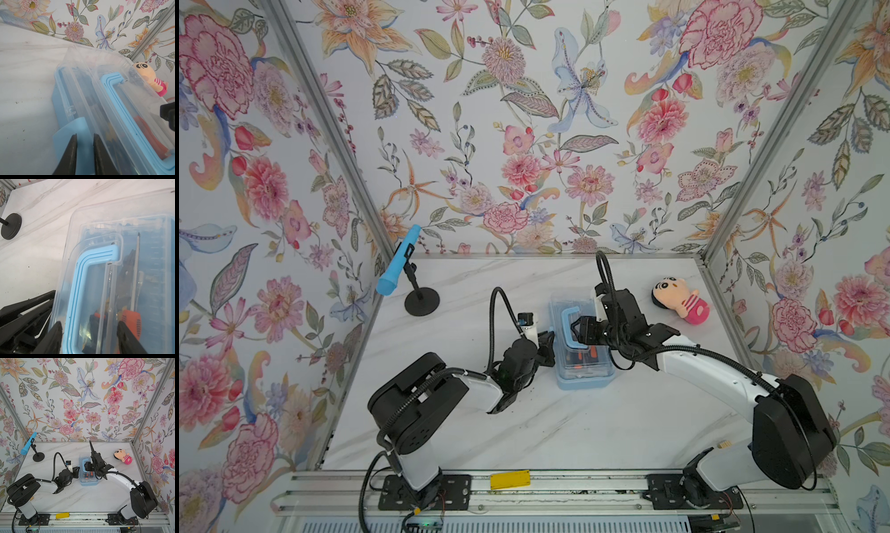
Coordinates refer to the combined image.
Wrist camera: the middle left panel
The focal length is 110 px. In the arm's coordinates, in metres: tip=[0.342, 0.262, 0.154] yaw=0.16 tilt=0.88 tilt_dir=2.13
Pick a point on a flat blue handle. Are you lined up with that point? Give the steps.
Flat blue handle: pixel (77, 292)
Going straight down, the gripper lands at: (118, 315)
Error right in the picture ≈ -0.023 m
Error up in the picture ≈ 0.032 m
Picture right, in the arm's axes = (cos(yaw), sin(yaw)) = (cos(0.16), sin(0.16)) = (0.987, 0.159)
Picture up, in the arm's axes = (-sin(yaw), cos(yaw)) = (-0.159, 0.987)
Move = error right × picture right + error up × picture up = -0.023 × (0.987, 0.159) + 0.032 × (-0.159, 0.987) = (-0.028, 0.028) m
Goal = tip + move = (0.342, 0.262) + (-0.028, 0.028) = (0.314, 0.290) m
Distance to move = √((-0.028)² + 0.028²) = 0.040 m
Lined up (within 0.02 m)? 0.040 ≥ 0.02, so no
